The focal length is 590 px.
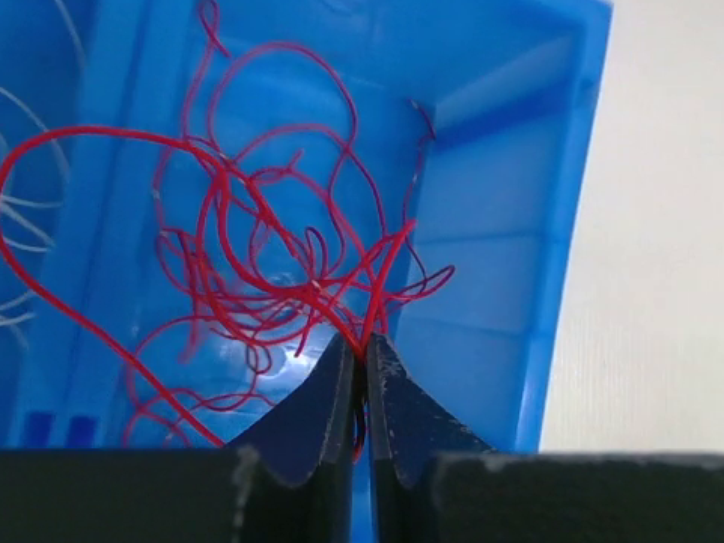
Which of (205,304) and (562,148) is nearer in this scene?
(562,148)

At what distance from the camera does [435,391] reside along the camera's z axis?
25.2 cm

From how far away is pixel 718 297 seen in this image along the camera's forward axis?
392 millimetres

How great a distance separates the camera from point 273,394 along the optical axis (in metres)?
0.28

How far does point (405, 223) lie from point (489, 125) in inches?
2.77

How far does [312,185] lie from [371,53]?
0.07 meters

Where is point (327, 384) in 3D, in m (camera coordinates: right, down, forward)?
(-0.006, 0.020, 0.106)

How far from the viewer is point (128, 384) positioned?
0.26 metres

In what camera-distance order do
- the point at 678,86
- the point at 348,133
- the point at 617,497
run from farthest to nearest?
the point at 678,86
the point at 348,133
the point at 617,497

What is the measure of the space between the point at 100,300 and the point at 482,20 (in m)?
0.17

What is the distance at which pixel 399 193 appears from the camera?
1.003 ft

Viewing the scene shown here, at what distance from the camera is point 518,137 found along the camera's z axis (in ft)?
0.77

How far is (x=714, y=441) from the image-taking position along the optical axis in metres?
0.39

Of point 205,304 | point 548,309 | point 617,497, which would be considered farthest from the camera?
point 205,304

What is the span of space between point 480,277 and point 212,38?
0.523ft

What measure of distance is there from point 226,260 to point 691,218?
0.30 meters

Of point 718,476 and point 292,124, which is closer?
point 718,476

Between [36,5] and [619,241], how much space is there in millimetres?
329

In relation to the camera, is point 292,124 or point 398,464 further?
point 292,124

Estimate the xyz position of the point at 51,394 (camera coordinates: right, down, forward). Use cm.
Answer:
(-8.1, 3.2, 15.4)

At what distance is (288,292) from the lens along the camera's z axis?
0.28 m

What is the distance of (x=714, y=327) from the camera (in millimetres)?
390

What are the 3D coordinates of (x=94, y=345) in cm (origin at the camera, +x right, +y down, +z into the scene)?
(-7.2, 2.0, 15.8)
